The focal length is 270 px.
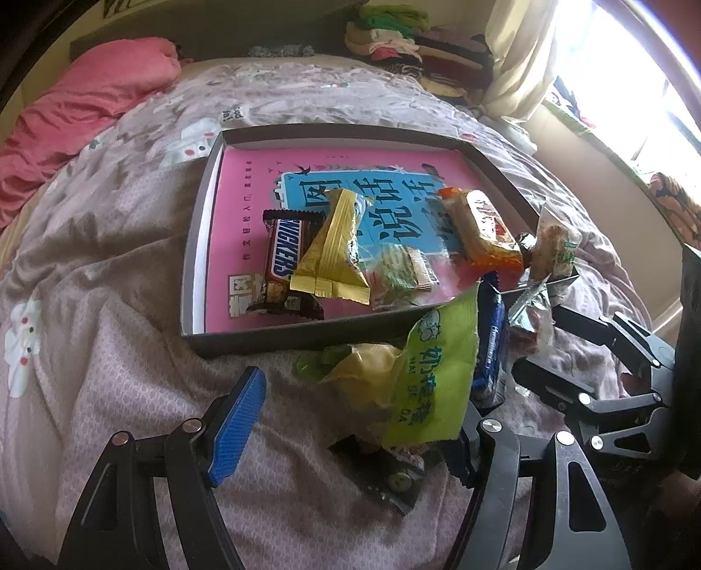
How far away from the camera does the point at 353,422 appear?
0.118 m

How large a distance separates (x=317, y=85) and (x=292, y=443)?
0.700 metres

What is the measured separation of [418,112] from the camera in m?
0.460

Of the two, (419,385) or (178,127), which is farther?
(178,127)

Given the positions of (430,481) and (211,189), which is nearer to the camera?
(430,481)

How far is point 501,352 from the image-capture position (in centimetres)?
12.4

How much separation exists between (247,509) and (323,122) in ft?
1.418

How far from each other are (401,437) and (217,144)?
10.61 inches

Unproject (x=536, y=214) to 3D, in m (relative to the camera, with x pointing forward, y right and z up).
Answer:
(0.217, 0.197, 0.088)

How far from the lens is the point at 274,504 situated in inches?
3.67

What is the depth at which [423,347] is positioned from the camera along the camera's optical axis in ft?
0.307

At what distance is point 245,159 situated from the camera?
0.748ft

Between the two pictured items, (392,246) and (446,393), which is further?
(392,246)

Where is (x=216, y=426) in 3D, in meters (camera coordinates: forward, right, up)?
(0.071, -0.040, -0.039)

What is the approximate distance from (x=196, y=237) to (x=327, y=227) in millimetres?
83

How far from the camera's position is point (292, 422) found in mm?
117

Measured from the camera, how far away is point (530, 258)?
0.184 m

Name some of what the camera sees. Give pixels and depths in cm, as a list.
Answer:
- orange noodle packet [482, 228]: 18.8 cm
- yellow packet [333, 254]: 13.6 cm
- grey tray [263, 338]: 11.9 cm
- dark packet [394, 478]: 10.3 cm
- green packet [434, 373]: 8.7 cm
